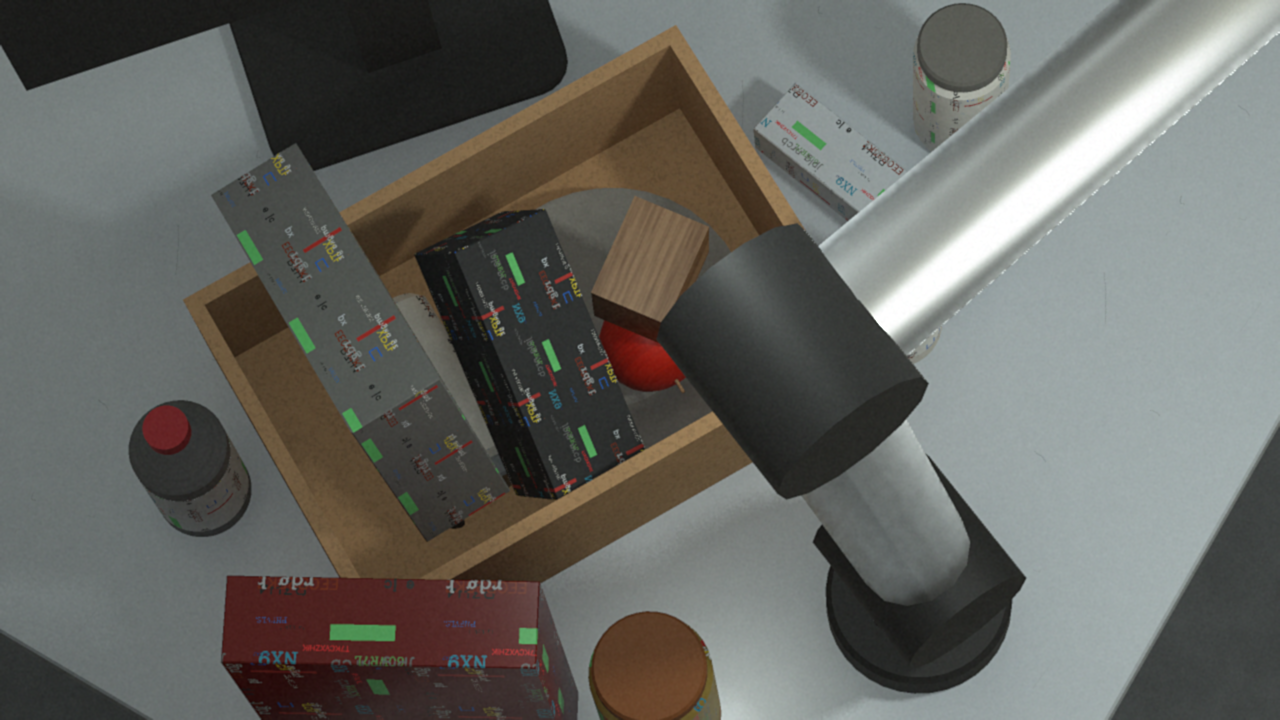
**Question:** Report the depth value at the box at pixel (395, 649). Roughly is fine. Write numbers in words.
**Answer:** Two hundred forty centimetres

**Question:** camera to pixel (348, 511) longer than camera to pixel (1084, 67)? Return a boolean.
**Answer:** True

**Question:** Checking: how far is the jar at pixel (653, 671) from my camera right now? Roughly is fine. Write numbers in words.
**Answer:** Two hundred fifty-four centimetres

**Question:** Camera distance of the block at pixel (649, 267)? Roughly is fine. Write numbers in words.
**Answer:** Two hundred sixty-two centimetres

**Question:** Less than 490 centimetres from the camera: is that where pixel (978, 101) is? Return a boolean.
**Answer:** True

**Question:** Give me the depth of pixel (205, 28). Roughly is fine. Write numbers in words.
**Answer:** Two hundred seventy-three centimetres

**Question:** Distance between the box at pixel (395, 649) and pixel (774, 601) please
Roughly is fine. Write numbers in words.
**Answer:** Thirty-eight centimetres

